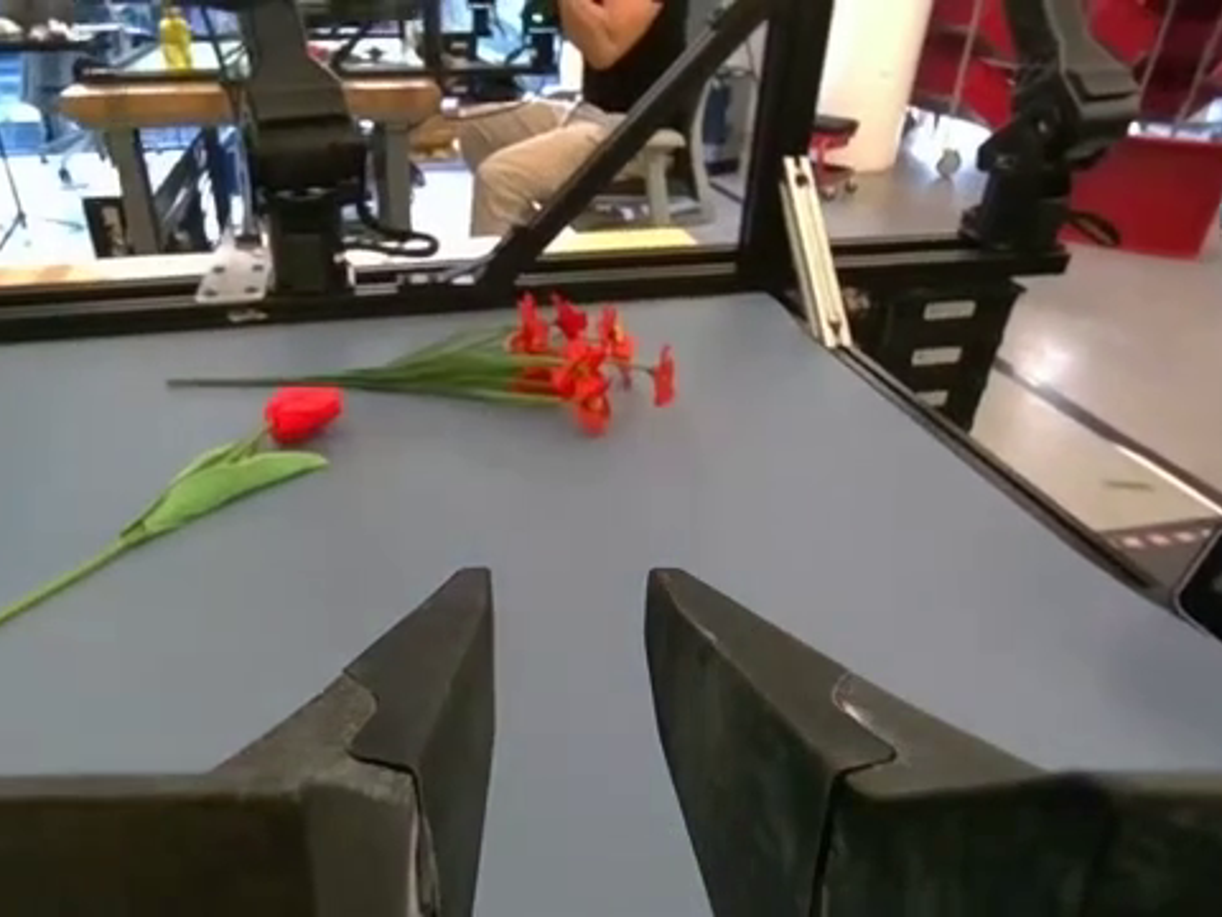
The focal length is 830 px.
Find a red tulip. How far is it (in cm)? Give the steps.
Position in the image: (299, 406)
Opposite edges: (263, 415), (339, 415)
Apparent size = 339 - 263 = 76 px
Real size ≈ 4.3 cm
Depth = focal length * real size / apparent size = 830 * 4.3 / 76 = 47.0 cm
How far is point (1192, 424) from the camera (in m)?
2.338
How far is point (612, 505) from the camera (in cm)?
41.8
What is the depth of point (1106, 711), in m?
0.305
